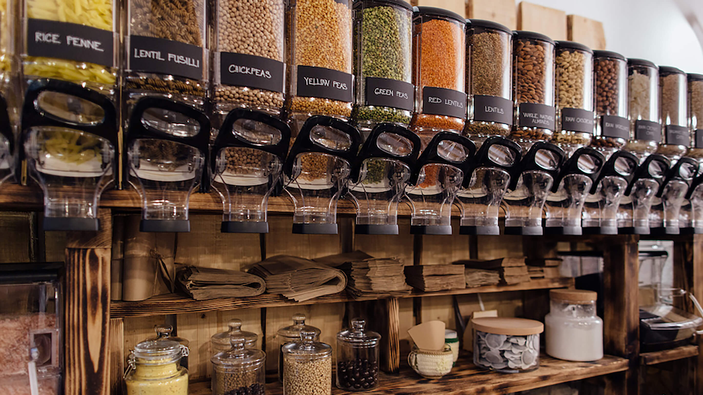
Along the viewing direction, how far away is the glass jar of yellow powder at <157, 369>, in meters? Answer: 1.229m
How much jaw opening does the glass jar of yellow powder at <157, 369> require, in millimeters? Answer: 114mm
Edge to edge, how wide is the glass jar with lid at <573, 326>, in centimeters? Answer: 16.8cm
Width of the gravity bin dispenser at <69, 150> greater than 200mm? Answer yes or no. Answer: no
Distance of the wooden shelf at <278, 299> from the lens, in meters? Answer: 1.453m
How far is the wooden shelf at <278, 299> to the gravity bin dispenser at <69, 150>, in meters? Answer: 0.620m
